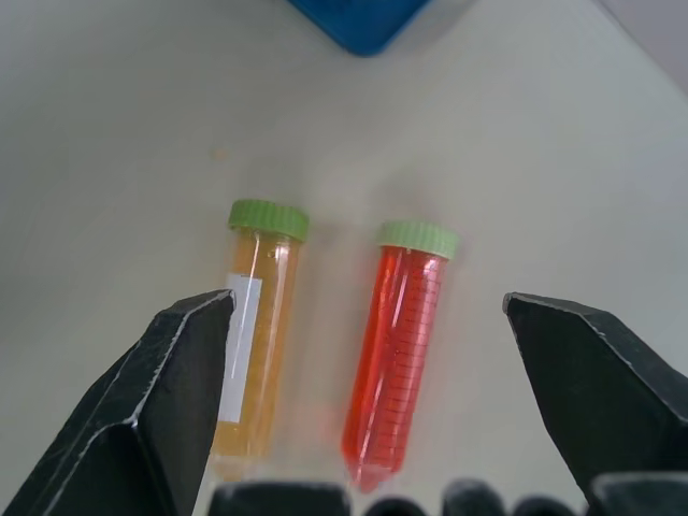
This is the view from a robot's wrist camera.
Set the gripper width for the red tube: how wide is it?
About 29 mm, judging by the image.
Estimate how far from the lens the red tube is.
That's 181 mm.
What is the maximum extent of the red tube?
About 119 mm, I think.
